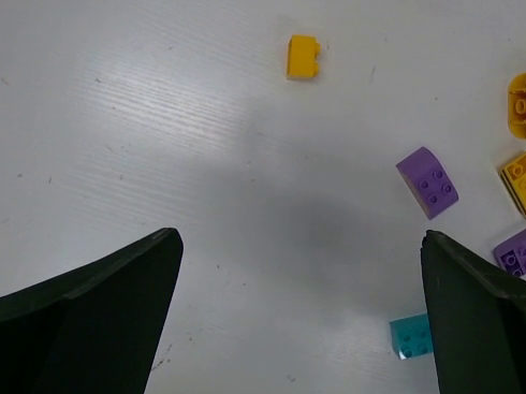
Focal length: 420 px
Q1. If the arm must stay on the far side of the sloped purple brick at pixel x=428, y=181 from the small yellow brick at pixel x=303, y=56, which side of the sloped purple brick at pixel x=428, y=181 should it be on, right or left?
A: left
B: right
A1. B: right

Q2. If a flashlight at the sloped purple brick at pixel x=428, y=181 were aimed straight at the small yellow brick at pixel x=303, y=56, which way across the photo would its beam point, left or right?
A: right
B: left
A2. B: left

